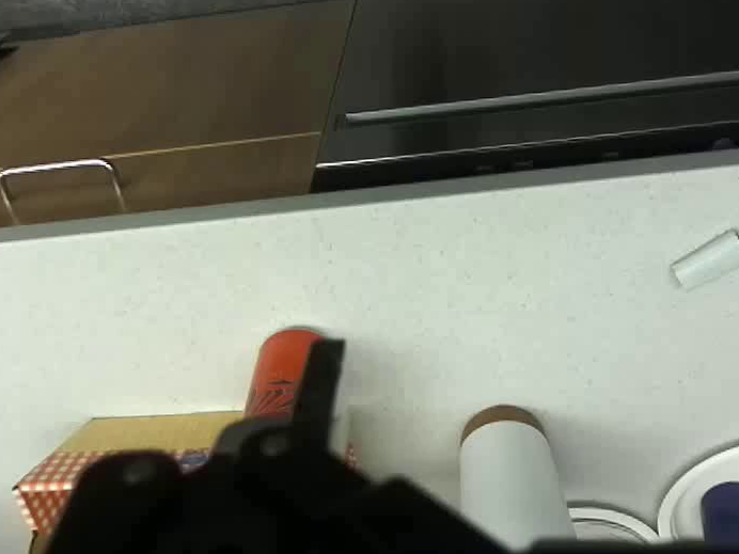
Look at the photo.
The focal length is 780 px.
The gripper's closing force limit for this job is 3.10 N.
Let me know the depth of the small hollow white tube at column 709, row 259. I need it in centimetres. 58.1 cm
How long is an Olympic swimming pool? 50 metres
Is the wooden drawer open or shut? The wooden drawer is shut.
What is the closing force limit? The closing force limit is 3.10 N.
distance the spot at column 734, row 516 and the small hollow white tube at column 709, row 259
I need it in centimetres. 25.0 cm
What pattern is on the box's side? Checkered
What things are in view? Counter, red can, box, white cylinders, plates, drawers
